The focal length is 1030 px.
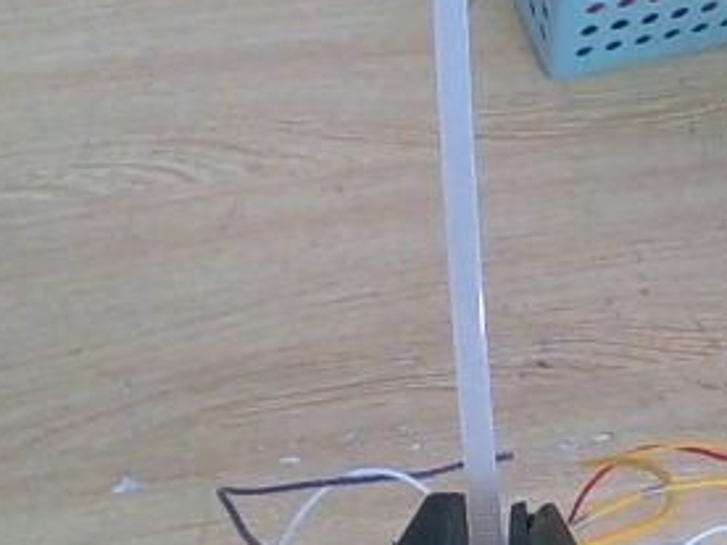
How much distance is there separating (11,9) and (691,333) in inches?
14.30

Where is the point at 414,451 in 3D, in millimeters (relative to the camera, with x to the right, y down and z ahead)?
(22, 75, 429)

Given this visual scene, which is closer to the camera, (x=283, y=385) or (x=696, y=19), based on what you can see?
(x=283, y=385)

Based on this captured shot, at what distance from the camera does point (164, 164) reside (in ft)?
1.642

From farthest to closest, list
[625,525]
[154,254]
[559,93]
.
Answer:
[559,93]
[154,254]
[625,525]

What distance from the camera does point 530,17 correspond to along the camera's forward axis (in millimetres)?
515

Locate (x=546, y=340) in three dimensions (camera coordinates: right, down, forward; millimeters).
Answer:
(81, 30, 449)

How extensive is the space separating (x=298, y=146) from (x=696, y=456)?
232mm

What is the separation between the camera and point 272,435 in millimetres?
435

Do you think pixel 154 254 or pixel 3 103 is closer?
pixel 154 254

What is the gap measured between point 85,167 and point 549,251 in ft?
0.709

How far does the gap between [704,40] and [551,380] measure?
0.647ft

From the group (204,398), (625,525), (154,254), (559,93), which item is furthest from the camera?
(559,93)

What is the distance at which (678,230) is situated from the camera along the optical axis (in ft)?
1.550

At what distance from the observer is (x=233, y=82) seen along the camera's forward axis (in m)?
0.520

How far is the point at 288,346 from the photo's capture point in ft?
1.491

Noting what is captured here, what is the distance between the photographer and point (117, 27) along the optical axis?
0.538 metres

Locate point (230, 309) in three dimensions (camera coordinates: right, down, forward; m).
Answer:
(-0.057, 0.017, 0.464)

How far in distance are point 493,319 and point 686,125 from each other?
0.469 feet

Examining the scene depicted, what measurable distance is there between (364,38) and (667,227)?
176 mm

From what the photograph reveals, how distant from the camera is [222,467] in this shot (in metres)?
0.430

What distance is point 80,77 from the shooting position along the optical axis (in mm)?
525

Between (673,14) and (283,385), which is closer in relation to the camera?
(283,385)
